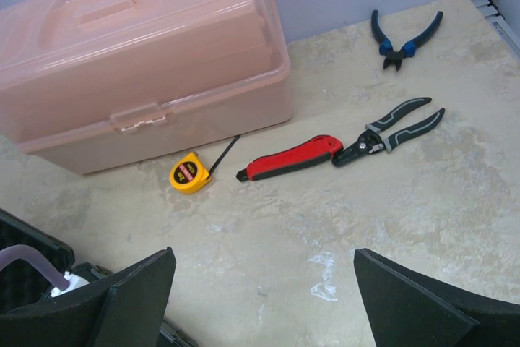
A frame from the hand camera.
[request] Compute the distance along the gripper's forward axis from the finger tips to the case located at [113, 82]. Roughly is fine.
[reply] Approx. 288 mm.
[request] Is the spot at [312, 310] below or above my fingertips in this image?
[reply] The spot at [312, 310] appears below the fingertips in the image.
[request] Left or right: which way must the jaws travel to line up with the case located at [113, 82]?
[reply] From what I can see, left.
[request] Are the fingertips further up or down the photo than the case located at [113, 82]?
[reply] In the photo, the fingertips appear further down.
